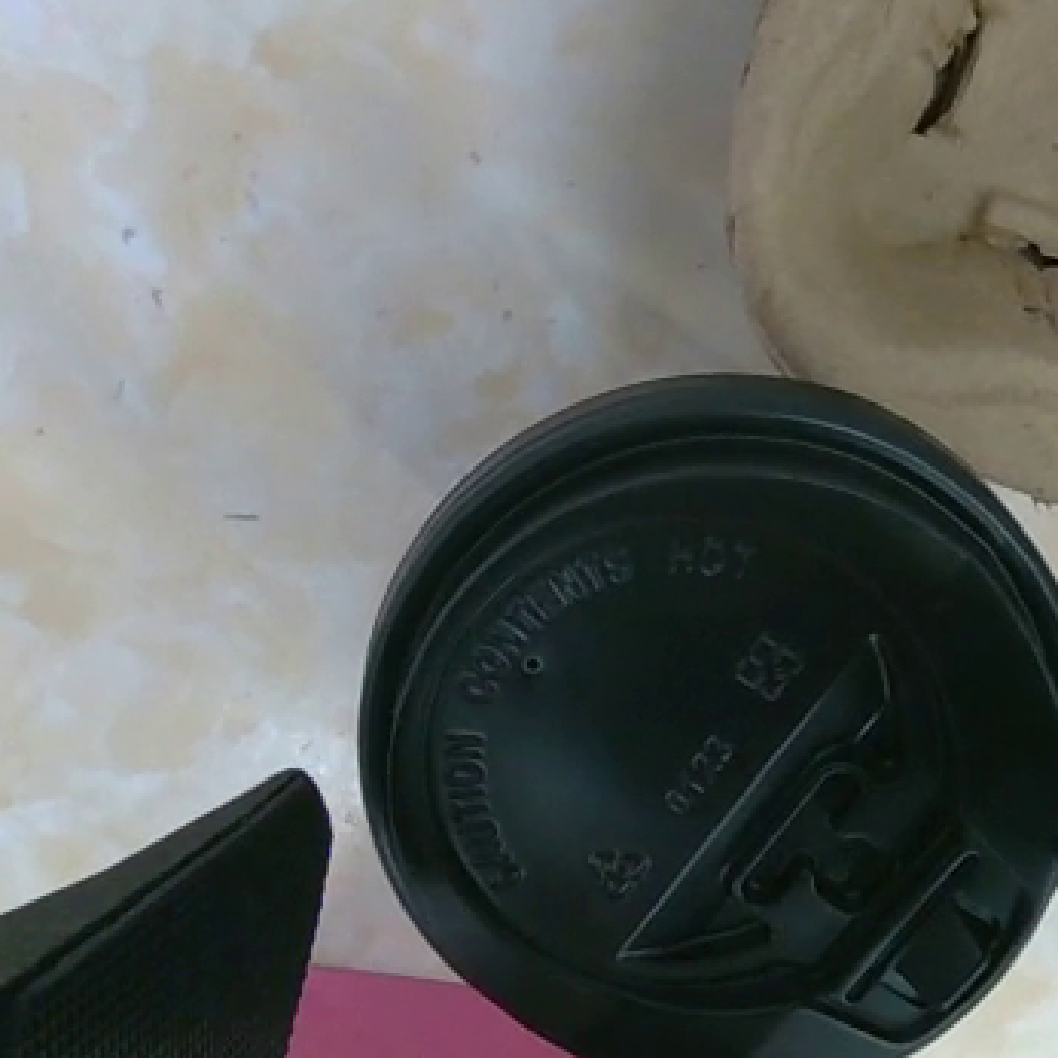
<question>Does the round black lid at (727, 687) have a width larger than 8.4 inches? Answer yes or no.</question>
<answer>no</answer>
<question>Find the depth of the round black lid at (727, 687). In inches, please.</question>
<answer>5.9 inches</answer>
